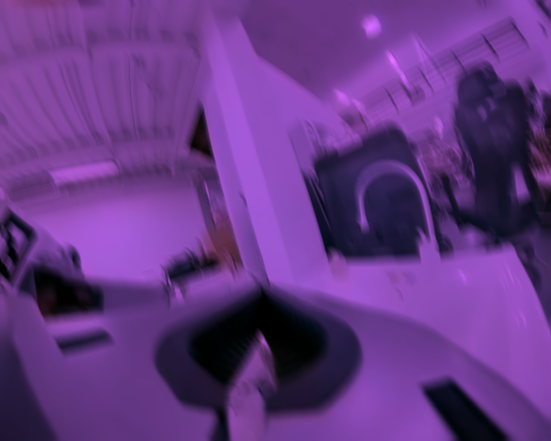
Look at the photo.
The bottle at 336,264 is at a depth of 0.7 m.
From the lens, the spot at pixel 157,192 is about 3.4 m away.
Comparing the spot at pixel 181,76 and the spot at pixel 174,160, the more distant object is the spot at pixel 174,160.
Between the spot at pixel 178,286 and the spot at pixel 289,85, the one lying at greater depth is the spot at pixel 289,85.
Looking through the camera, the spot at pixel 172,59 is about 1.1 m away.
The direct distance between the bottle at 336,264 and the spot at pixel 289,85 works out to 3.1 m.
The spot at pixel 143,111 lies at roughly 1.7 m from the camera.
